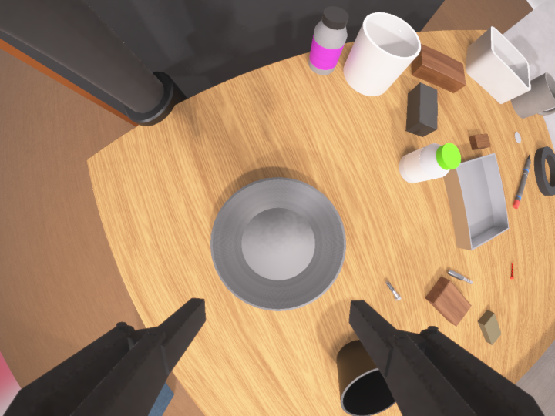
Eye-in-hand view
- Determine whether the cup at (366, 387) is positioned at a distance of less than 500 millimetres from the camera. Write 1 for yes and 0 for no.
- 1
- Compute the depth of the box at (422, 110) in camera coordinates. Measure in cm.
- Maybe 28.0 centimetres.
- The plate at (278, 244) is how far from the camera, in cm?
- Roughly 32.0 centimetres from the viewpoint.
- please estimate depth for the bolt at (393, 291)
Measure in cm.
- Its depth is about 31.4 centimetres.
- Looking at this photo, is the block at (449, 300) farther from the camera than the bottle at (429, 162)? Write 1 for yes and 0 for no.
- 1
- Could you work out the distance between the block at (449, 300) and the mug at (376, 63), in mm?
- About 353 millimetres, straight-line.
